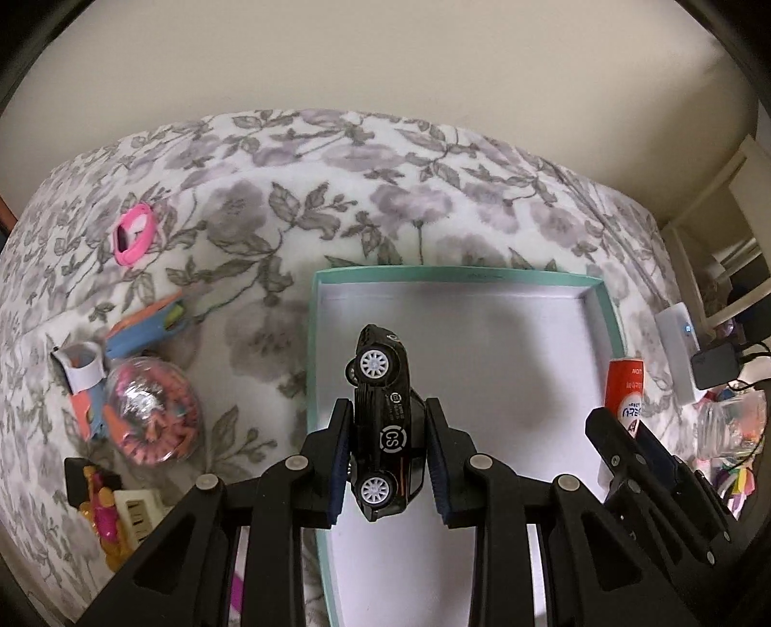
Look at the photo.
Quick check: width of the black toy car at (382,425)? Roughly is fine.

26 mm

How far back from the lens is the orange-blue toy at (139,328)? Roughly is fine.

148 mm

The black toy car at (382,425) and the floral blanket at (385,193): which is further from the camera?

The floral blanket

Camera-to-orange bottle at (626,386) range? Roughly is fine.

116 mm

